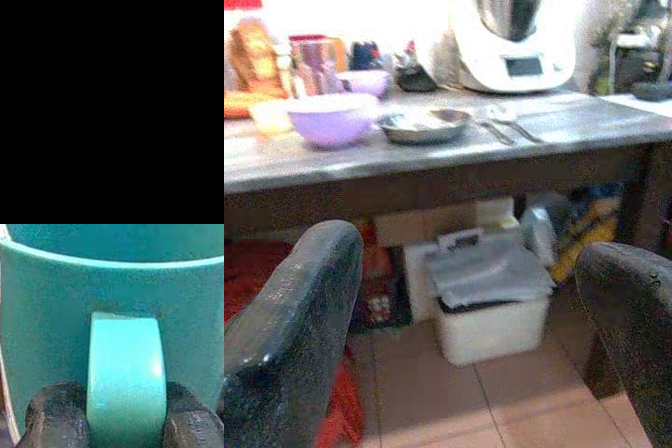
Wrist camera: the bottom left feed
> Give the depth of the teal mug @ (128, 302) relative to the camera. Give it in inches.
3.6 inches
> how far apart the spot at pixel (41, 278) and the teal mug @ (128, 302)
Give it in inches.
0.8 inches
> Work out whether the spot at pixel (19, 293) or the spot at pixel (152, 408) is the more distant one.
The spot at pixel (19, 293)
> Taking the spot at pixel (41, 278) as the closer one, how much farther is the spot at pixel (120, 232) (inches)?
2.7 inches
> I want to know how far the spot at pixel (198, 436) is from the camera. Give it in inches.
2.7 inches
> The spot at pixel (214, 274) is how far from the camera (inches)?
3.7 inches
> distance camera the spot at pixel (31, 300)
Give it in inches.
3.8 inches
